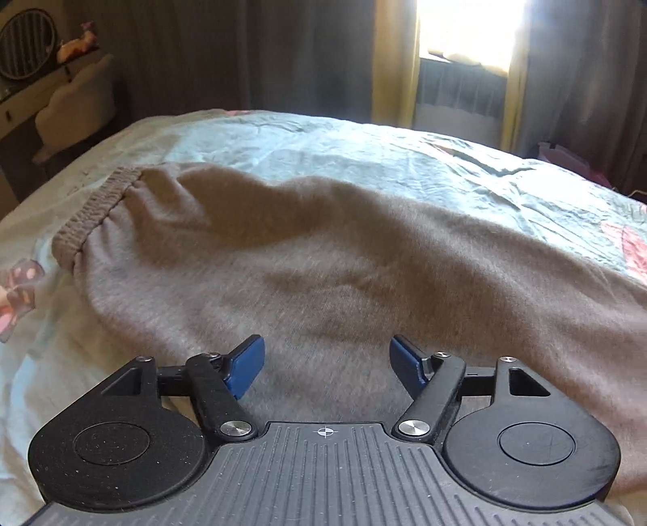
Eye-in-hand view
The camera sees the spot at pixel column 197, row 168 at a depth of 10.9 inches.
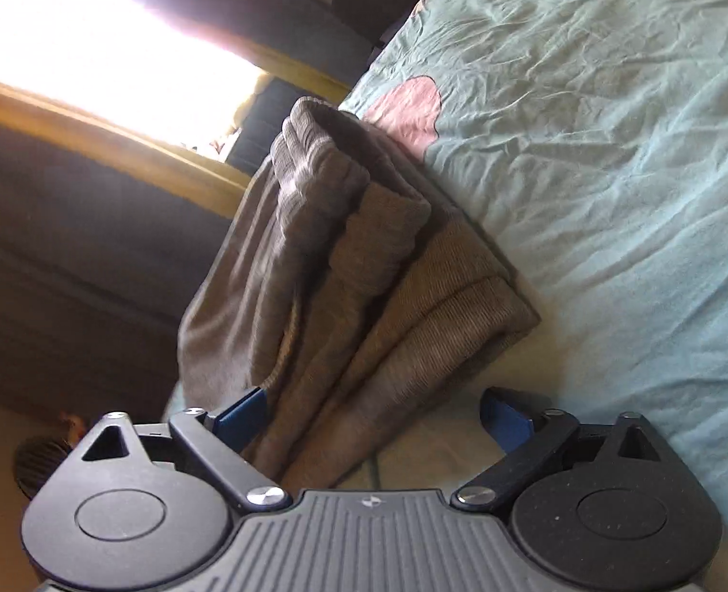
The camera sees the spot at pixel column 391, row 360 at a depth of 6.1 inches.
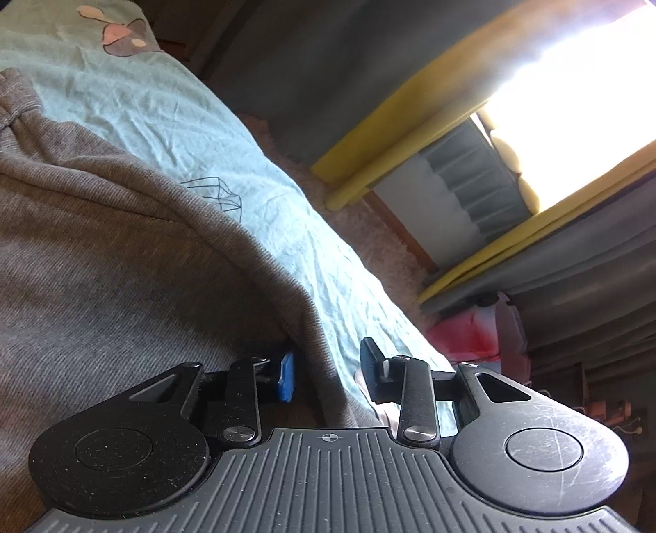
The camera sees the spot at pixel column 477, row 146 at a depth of 28.6 inches.
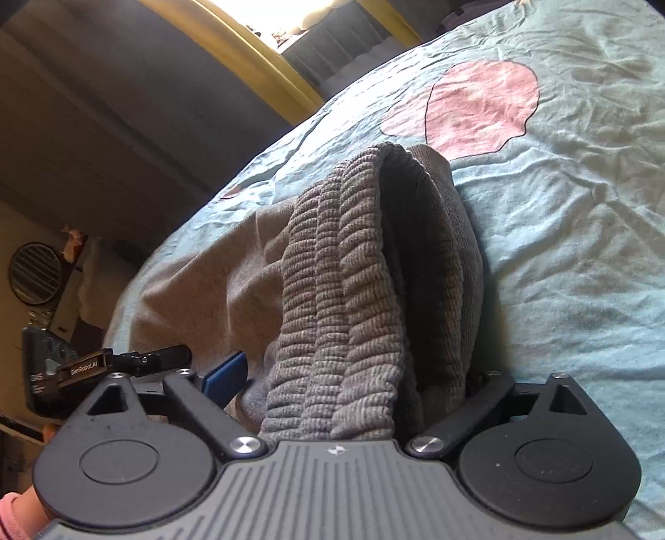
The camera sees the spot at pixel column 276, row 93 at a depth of 36.9 inches.
